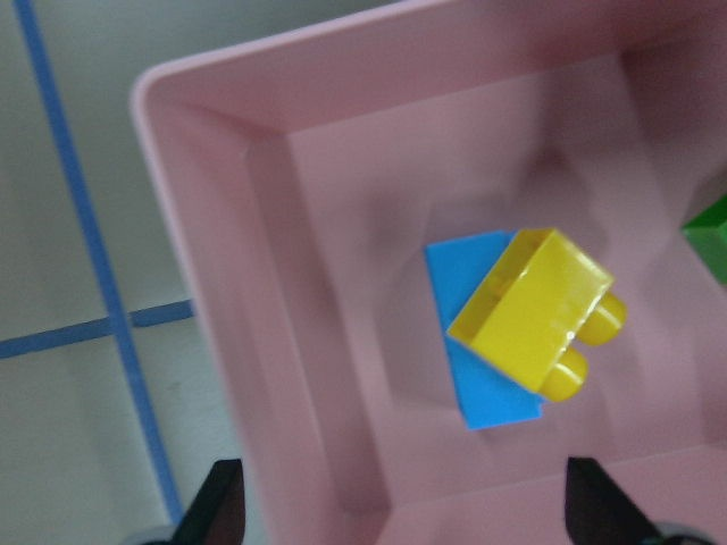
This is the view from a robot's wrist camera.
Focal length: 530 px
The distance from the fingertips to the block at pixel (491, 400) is 11.5 centimetres.
